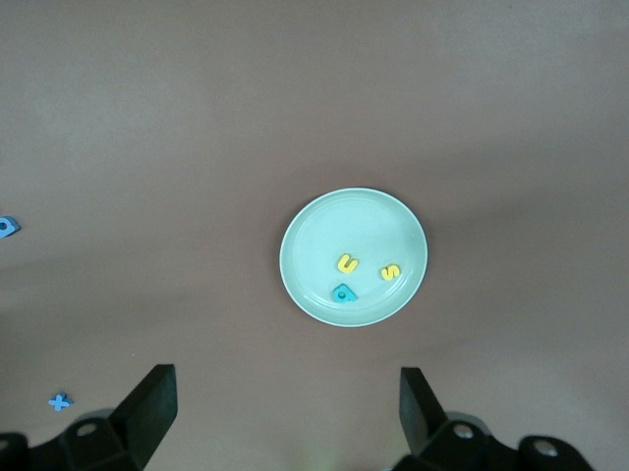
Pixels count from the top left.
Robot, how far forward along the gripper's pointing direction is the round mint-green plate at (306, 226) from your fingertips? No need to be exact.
0.35 metres
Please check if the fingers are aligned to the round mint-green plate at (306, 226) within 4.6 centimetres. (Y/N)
Y
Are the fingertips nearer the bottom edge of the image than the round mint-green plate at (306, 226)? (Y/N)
Y
